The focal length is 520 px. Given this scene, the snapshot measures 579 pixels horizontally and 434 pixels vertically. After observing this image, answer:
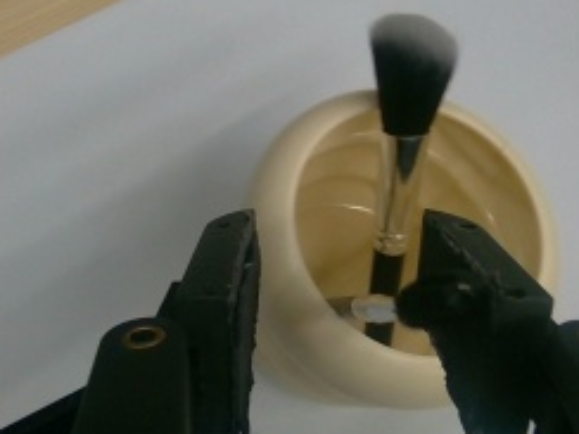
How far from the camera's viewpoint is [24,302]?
21.5cm

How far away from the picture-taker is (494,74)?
0.303m

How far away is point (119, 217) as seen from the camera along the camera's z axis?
234mm

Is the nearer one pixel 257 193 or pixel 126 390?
pixel 126 390

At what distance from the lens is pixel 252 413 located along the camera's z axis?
0.217 m

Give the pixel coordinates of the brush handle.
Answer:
(385, 281)

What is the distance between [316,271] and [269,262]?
0.307 feet

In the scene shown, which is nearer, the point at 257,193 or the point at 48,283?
the point at 257,193

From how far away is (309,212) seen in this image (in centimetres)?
23.5

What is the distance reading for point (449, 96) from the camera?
29.1 centimetres

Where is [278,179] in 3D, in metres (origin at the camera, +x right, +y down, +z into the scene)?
(-0.003, -0.011, 0.149)

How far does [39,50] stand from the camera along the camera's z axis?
0.831 feet

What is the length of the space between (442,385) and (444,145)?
0.082 meters

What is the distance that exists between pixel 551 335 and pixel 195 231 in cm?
18.5

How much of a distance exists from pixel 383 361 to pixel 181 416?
0.087 meters

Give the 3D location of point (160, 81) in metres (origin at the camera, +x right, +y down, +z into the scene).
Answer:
(-0.065, -0.068, 0.260)

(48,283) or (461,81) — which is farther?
(461,81)

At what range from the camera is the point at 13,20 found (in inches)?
10.99
